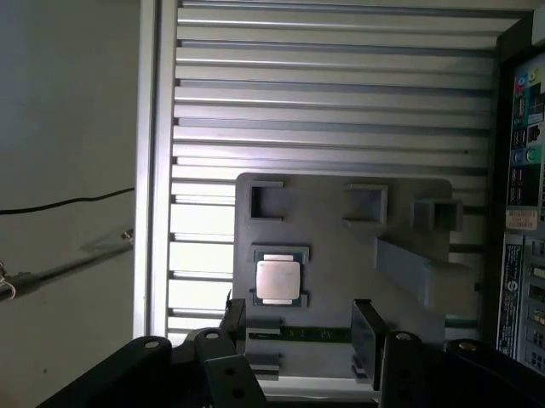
### How wide does the small square silver-topped cpu measure, in millimeters?
The real width of the small square silver-topped cpu is roughly 42 mm.

